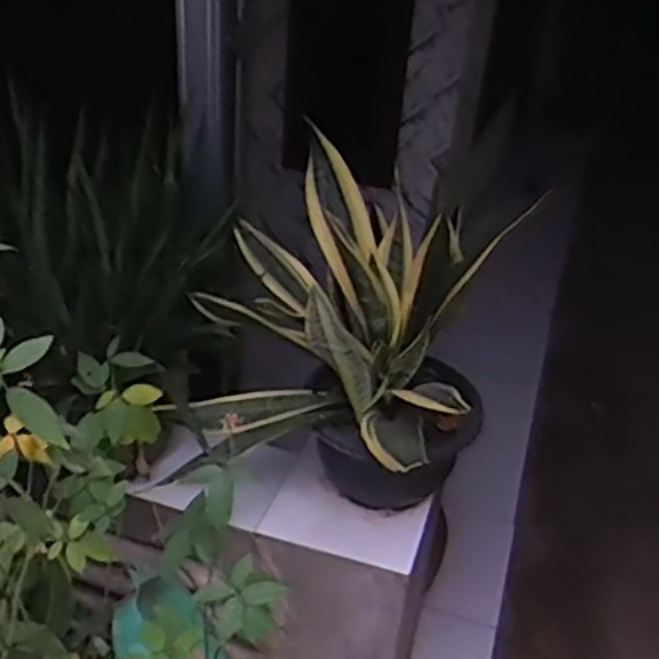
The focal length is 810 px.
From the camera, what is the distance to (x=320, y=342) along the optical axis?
3.498 feet

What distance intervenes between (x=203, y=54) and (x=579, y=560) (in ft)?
5.585

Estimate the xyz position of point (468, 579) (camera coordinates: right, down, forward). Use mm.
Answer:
(371, 666, 2136)

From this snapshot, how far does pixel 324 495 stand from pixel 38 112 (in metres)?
0.688

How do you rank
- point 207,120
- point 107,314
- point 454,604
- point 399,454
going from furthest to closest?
point 454,604 → point 207,120 → point 107,314 → point 399,454

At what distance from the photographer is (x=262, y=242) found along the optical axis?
1.144 m

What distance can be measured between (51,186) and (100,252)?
111 millimetres

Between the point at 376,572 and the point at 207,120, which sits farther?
the point at 207,120

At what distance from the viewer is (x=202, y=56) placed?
4.162 ft

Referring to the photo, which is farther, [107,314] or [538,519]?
[538,519]

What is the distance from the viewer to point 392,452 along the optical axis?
100.0 cm

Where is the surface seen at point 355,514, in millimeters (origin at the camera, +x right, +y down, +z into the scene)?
(39, 280, 1221)

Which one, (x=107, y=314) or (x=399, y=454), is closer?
(x=399, y=454)

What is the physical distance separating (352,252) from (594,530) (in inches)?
62.22

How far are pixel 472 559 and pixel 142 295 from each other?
138.3 centimetres

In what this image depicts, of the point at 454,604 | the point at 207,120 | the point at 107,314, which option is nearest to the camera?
the point at 107,314

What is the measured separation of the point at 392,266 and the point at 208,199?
41.3cm

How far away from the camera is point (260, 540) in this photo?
1216 millimetres

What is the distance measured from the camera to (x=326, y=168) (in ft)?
3.680

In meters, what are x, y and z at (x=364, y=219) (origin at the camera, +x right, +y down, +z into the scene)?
(0.050, -0.155, 1.145)

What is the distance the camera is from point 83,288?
42.30 inches

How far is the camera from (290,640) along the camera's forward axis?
1.303 m

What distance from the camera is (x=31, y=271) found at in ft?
3.452
